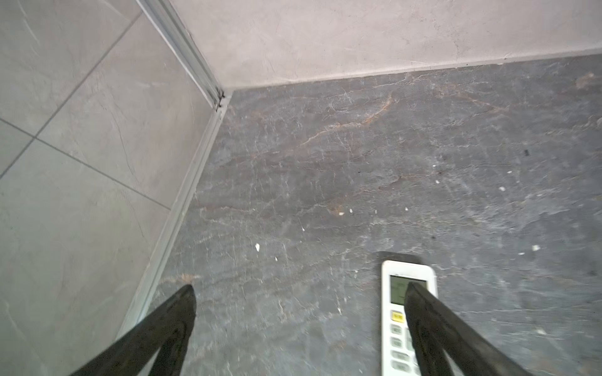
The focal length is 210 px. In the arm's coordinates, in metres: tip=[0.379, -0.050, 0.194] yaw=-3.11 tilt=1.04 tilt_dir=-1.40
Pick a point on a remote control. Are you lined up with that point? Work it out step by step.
Remote control: at (396, 309)
Going straight down, the gripper lands at: (336, 310)
Error right in the picture ≈ 0.067 m
Error up in the picture ≈ 0.000 m
Picture right, in the arm's axes = (cos(yaw), sin(yaw)) = (cos(-3.11), sin(-3.11)) = (-1.000, -0.032)
Picture up, in the arm's axes = (-sin(yaw), cos(yaw)) = (0.032, -1.000)
Move = error right × picture right + error up × picture up = 0.067 × (-1.000, -0.032) + 0.000 × (0.032, -1.000) = (-0.067, -0.002) m
Goal = tip + move = (0.379, -0.050) + (-0.067, -0.002) = (0.312, -0.052) m
Distance to move = √((-0.067)² + (-0.002)²) = 0.067 m
Lined up (within 0.02 m)? 0.067 ≥ 0.02, so no
